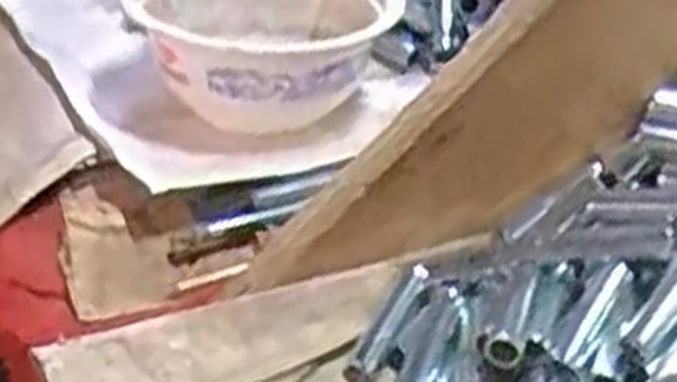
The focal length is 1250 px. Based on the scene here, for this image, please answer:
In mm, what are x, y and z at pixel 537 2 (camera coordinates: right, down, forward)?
(64, -61, 406)

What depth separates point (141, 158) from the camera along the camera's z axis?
0.498 meters

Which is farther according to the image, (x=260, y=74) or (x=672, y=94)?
(x=260, y=74)

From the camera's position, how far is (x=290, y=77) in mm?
487

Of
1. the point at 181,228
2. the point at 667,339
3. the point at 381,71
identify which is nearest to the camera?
the point at 667,339

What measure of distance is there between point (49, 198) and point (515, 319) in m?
0.196

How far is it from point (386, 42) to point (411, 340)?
169 millimetres

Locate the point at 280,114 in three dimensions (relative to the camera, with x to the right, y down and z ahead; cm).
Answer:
(-2.3, -3.1, 50.4)

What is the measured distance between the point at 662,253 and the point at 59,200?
231mm

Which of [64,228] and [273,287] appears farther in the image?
[64,228]

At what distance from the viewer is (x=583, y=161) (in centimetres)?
46.2

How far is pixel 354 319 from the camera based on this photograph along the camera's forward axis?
1.440 ft

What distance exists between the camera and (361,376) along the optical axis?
432 mm

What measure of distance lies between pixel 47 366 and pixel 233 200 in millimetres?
115

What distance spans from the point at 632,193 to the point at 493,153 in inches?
1.93

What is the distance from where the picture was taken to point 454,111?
0.415 m

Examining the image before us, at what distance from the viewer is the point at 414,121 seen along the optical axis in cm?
41.7

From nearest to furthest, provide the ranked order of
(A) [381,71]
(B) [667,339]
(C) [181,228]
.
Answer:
(B) [667,339], (C) [181,228], (A) [381,71]

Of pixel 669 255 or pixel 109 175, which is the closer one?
pixel 669 255

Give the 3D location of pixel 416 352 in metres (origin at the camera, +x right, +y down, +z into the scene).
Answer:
(0.027, 0.056, 0.431)

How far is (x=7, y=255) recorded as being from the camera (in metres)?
0.480

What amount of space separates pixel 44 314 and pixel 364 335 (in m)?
0.117

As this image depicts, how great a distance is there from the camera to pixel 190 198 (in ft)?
1.599
